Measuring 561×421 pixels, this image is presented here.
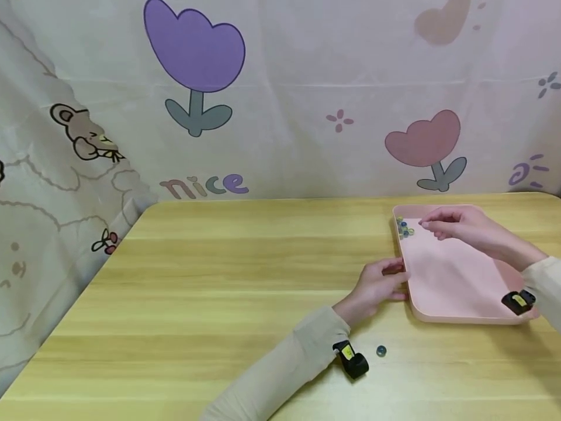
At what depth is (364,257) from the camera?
51.1 cm

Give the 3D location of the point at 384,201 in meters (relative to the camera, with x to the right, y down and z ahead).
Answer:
(0.254, -0.023, 0.631)

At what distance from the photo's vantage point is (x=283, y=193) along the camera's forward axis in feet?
2.189

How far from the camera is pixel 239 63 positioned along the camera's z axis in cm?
44.3

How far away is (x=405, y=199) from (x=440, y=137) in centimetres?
18.1

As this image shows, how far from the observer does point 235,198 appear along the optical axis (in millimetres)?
699

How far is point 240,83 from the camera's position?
1.538 feet

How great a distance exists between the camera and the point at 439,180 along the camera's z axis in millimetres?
586

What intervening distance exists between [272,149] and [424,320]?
44.2 centimetres

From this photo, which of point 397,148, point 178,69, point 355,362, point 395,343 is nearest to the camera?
point 355,362

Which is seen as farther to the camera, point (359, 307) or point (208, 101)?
point (208, 101)

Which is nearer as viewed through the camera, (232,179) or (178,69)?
(178,69)

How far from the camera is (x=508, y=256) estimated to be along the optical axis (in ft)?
0.999

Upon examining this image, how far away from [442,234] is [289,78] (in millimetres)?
373

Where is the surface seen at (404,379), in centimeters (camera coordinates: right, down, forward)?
(16.8, 25.6, 34.8)

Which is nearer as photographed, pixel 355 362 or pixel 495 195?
pixel 355 362

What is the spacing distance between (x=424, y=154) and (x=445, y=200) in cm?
13.9

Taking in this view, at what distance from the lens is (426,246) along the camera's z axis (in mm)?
503

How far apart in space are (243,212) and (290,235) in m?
0.144

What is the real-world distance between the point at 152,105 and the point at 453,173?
631 millimetres

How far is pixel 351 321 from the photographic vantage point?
1.209ft

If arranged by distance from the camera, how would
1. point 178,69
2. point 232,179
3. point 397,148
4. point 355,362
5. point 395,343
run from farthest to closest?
point 232,179 > point 397,148 > point 178,69 > point 395,343 > point 355,362

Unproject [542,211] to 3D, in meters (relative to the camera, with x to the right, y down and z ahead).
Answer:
(0.557, 0.004, 0.502)
